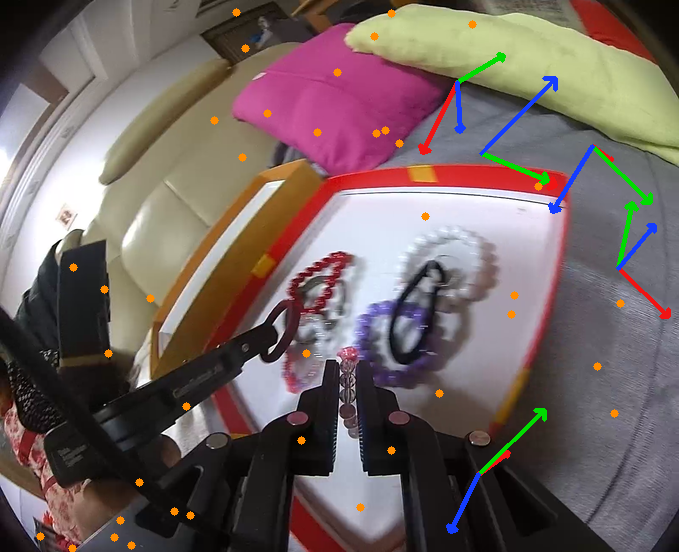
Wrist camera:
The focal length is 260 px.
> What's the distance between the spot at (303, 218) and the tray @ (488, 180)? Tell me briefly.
I get 20.6 cm.
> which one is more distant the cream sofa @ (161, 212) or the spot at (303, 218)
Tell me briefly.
Farther: the cream sofa @ (161, 212)
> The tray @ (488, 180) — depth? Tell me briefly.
Approximately 15.8 cm.
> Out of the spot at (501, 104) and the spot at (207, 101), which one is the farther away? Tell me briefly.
Looks like the spot at (207, 101).
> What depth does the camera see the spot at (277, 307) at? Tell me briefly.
That's 21.0 cm.
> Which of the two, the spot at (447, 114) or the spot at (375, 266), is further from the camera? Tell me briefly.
The spot at (447, 114), I'd say.
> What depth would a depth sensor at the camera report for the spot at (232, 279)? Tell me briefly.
Close to 29.9 cm.
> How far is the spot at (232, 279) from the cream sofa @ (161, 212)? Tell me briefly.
That's roughly 34.6 cm.
